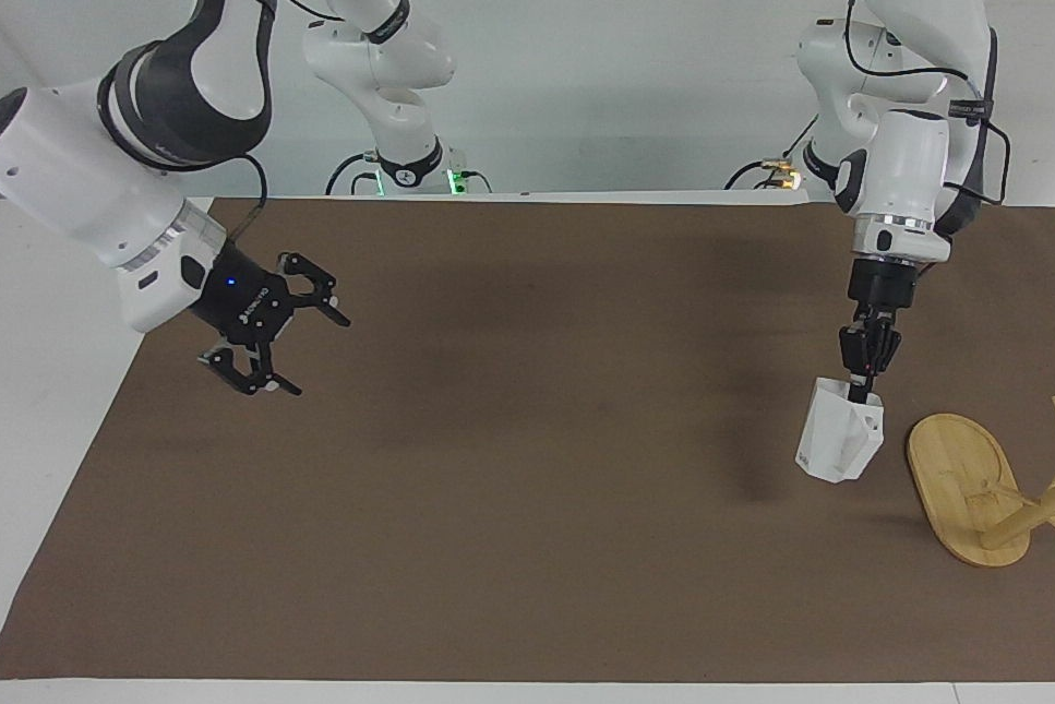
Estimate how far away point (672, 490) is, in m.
0.923
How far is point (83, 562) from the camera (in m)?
0.849
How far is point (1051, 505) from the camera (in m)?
0.745
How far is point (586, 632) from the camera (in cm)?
81.3
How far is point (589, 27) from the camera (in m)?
1.618
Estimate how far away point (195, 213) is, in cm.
60.7
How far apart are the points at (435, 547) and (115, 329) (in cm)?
64.7
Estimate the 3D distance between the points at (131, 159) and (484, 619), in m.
0.611
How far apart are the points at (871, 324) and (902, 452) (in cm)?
27.2
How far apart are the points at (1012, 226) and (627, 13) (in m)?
0.968
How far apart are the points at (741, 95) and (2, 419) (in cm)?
164.5
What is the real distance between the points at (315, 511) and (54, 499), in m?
0.352
